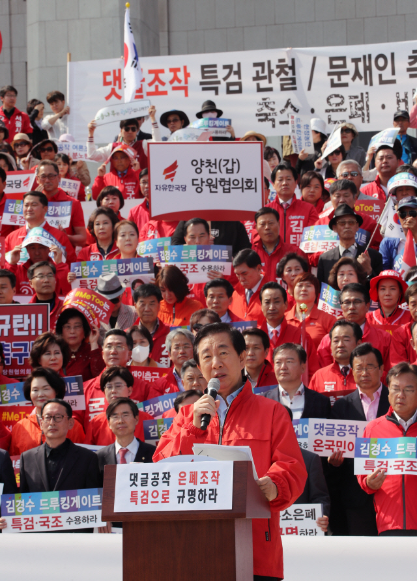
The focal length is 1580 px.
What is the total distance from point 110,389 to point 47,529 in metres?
1.94

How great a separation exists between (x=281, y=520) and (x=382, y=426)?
94cm

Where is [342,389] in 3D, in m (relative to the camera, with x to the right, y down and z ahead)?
(0.96, 0.71, 11.31)

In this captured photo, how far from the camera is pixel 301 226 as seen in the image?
53.6 ft

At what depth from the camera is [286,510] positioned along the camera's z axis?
9273mm

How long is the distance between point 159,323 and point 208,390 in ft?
25.6

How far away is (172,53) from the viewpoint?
31478mm

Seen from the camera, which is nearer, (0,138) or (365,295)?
(365,295)

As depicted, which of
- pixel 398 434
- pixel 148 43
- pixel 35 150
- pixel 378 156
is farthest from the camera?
pixel 148 43

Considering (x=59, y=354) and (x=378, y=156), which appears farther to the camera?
(x=378, y=156)

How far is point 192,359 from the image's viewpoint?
11514 millimetres

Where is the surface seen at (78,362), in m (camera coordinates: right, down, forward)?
(-1.04, 0.58, 12.64)

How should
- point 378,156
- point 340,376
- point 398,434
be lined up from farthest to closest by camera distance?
1. point 378,156
2. point 340,376
3. point 398,434

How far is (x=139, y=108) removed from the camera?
67.3ft

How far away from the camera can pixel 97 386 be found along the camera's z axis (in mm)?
11687

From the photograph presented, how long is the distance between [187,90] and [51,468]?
1389cm

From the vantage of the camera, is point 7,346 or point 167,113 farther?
point 167,113

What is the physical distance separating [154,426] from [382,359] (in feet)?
5.32

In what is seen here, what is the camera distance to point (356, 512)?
32.3 feet

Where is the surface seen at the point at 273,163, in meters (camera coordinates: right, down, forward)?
(0.85, -1.67, 20.61)

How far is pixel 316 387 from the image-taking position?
11.5 m

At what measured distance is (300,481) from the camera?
18.5 feet

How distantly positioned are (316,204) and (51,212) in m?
3.03
